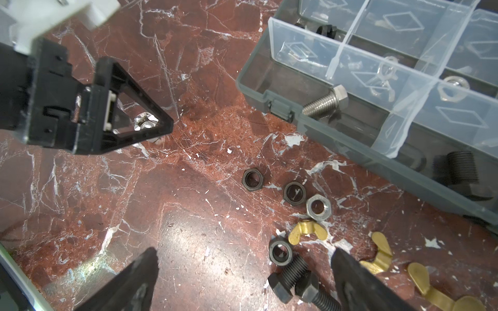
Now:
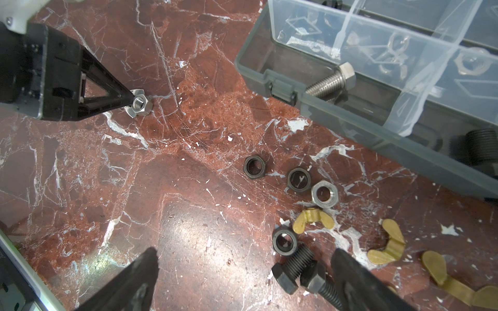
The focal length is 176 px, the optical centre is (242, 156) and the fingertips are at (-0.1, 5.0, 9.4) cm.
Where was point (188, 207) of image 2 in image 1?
[187, 216]
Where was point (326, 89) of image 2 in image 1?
[321, 108]
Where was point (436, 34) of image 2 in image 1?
[421, 62]
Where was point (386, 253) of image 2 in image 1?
[375, 264]
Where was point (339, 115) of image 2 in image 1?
[332, 135]
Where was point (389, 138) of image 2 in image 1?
[378, 158]
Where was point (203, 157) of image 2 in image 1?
[203, 168]
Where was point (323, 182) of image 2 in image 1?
[317, 196]
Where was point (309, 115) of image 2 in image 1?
[304, 131]
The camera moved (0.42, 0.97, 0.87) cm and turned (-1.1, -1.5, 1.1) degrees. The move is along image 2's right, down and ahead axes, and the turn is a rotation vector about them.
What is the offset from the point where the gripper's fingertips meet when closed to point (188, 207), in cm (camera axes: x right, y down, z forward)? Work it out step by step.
Match in image 1: (187, 216)
Lens distortion: small
Without the rotation = (187, 216) rotated by (1.1, 1.5, -1.1) degrees = (193, 213)
Shift in y = 213 − 207 = 6 px, too small to triangulate
Depth ≈ 21.1 cm
Right of the camera ≈ -6.5 cm
Down from the camera ≈ 5.7 cm
From the fingertips = (right, down, depth) − fingertips = (-6.5, 5.7, 21.1) − (-0.1, 5.0, 9.4) = (-6.4, 0.7, 11.7) cm
Between the fingers? no
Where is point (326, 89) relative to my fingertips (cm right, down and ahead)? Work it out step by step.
Match in image 1: (321, 108)
Lens distortion: small
Without the rotation = (321, 108) rotated by (1.1, 1.5, -1.1) degrees = (326, 102)
Shift in y = 102 − 89 = 13 px
Pixels from centre = 102 − 156 = -54 px
Depth = (focal length × move down − pixels from centre × move ahead) ÷ shift = (176 × 0.97 − (-54) × 0.87) ÷ 13 = (170.72 − (-46.98)) ÷ 13 = 217.7 ÷ 13 = 16.7 cm
Right of the camera ≈ 8.1 cm
Down from the camera ≈ -6.0 cm
From the fingertips = (right, down, depth) − fingertips = (8.1, -6.0, 16.7) − (-0.1, 5.0, 9.4) = (8.2, -11.0, 7.3) cm
Between the fingers? no
